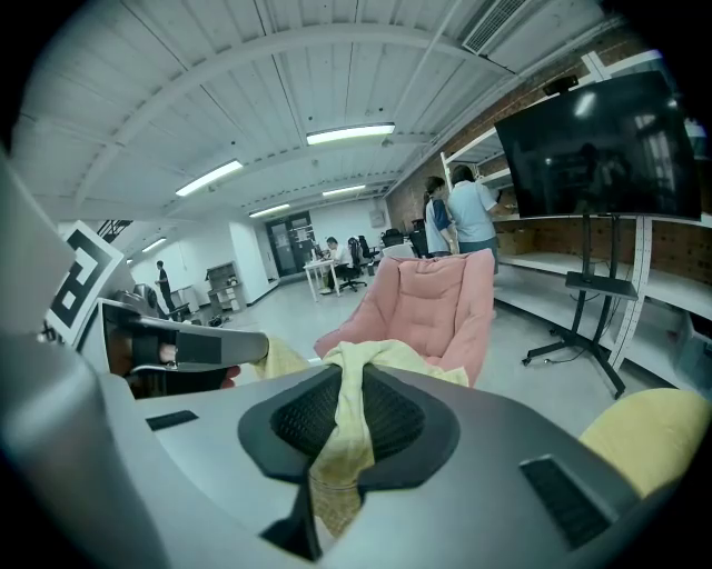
Locate the armchair with one point. x=428, y=306
